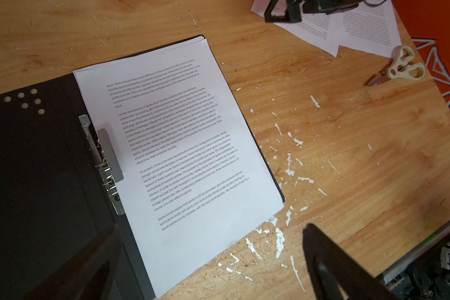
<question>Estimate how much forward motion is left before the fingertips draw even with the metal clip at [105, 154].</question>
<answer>0.151 metres</answer>
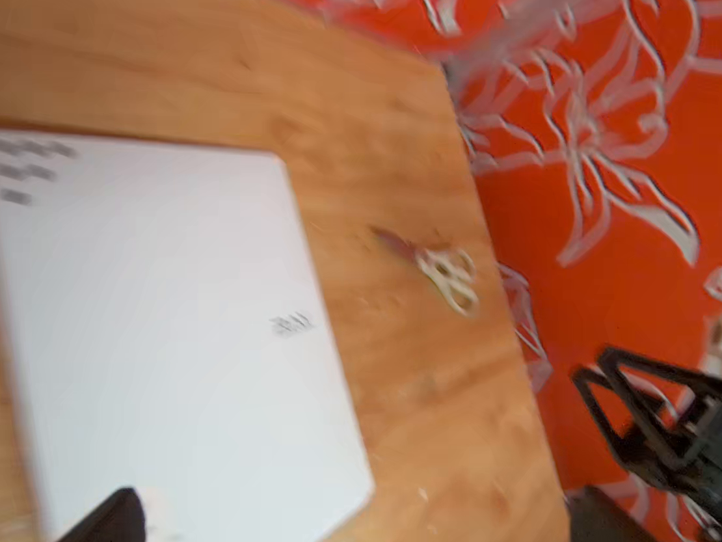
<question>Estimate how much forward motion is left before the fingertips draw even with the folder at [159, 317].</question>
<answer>0.207 metres</answer>
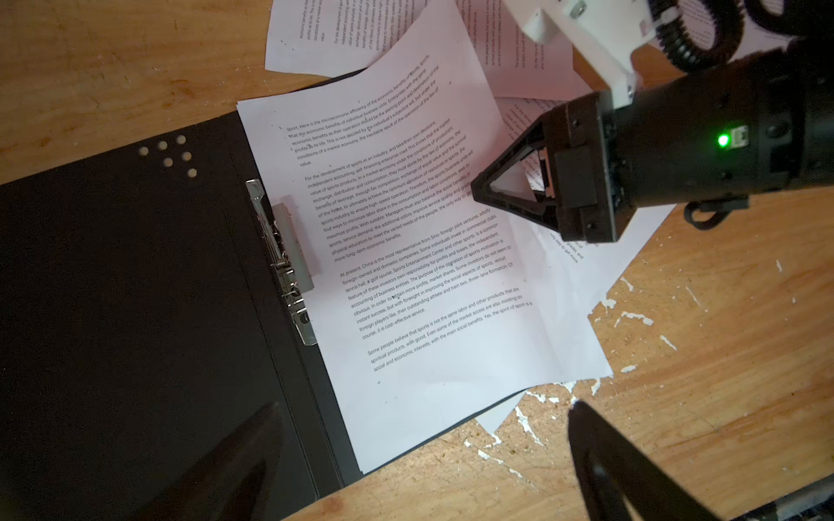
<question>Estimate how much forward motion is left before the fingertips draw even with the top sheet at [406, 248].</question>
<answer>0.170 metres</answer>
